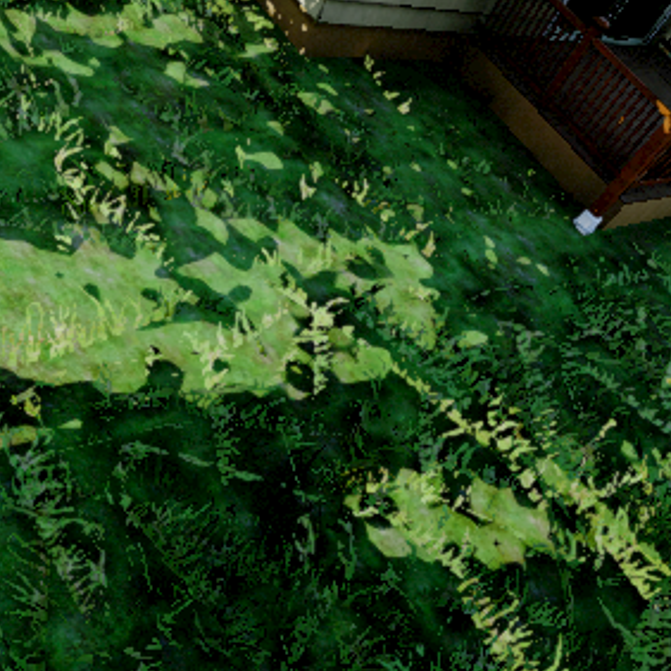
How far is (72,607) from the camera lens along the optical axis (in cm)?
368

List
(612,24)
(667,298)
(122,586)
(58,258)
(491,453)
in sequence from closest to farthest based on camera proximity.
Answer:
1. (122,586)
2. (58,258)
3. (491,453)
4. (667,298)
5. (612,24)

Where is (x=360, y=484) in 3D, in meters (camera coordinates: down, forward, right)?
(1.04, 5.09, 0.16)

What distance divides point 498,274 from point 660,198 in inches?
123

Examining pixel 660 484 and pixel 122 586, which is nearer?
pixel 122 586

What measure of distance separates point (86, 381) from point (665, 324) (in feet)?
20.3

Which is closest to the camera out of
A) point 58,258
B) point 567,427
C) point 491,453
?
point 58,258

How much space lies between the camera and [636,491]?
20.1 feet

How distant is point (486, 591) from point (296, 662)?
5.09 feet

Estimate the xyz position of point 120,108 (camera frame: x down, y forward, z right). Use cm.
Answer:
(-183, 673, -182)

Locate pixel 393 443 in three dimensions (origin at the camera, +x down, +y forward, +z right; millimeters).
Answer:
(816, 5491, 414)

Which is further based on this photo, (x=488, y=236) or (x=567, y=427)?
(x=488, y=236)

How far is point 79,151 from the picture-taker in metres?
6.13

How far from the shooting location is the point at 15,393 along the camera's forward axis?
440 centimetres

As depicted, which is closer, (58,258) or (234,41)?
(58,258)

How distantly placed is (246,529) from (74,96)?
406 cm

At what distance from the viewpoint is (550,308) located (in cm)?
766

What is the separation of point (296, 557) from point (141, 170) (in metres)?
3.48

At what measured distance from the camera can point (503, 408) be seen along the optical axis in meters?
6.32

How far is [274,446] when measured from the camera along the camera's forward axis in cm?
499

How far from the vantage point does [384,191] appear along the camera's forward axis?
304 inches

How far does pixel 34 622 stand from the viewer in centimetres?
349

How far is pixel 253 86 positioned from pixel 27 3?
2103 mm
